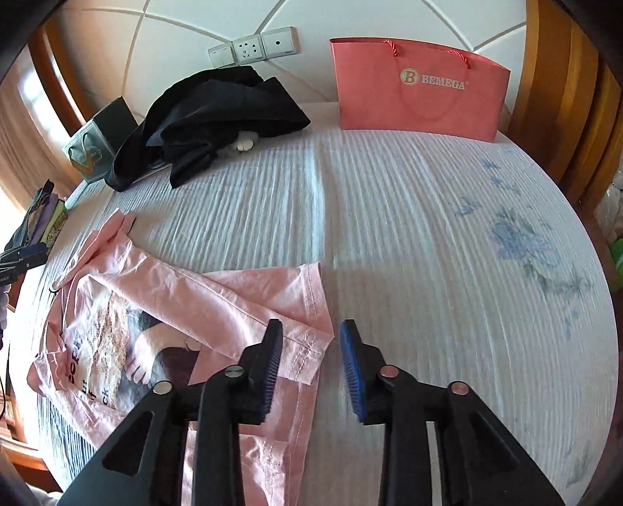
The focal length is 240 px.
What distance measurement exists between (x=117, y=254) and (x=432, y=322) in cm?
39.3

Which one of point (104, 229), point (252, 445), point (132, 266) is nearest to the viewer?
point (252, 445)

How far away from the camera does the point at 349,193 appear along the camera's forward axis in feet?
0.847

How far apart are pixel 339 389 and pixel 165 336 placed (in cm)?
16.4

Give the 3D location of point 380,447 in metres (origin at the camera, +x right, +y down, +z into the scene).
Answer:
(0.051, 0.132, 0.131)

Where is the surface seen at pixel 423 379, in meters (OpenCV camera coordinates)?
(0.086, 0.087, 0.151)

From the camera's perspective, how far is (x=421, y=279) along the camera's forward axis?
0.193m

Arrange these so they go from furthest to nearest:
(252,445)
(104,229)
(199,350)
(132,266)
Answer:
1. (104,229)
2. (132,266)
3. (199,350)
4. (252,445)

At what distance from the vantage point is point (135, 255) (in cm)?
25.5

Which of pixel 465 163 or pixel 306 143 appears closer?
pixel 465 163

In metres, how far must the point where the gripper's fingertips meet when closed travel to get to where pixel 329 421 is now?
0.081

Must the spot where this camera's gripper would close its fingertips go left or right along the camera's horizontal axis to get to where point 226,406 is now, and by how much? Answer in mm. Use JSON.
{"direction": "left", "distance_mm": 26}

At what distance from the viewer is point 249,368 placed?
0.081 meters

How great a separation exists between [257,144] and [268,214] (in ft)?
0.551

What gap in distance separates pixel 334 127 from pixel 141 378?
42.6 centimetres

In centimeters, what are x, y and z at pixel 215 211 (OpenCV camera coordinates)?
(-11.8, -6.5, 27.9)

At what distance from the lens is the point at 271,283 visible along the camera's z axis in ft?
0.699

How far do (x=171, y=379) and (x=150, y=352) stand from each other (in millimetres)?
38

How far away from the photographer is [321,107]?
397 mm

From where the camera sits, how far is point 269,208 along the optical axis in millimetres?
266

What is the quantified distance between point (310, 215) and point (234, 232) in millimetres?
86

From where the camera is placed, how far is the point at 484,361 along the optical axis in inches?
5.72

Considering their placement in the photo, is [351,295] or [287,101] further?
[287,101]

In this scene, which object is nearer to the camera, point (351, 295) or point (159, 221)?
point (351, 295)

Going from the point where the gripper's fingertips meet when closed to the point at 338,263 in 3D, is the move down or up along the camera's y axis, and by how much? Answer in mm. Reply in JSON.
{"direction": "up", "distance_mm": 37}

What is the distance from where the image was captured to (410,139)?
303 mm

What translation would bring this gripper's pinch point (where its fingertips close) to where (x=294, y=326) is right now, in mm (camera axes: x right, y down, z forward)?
(-13, 11, 48)
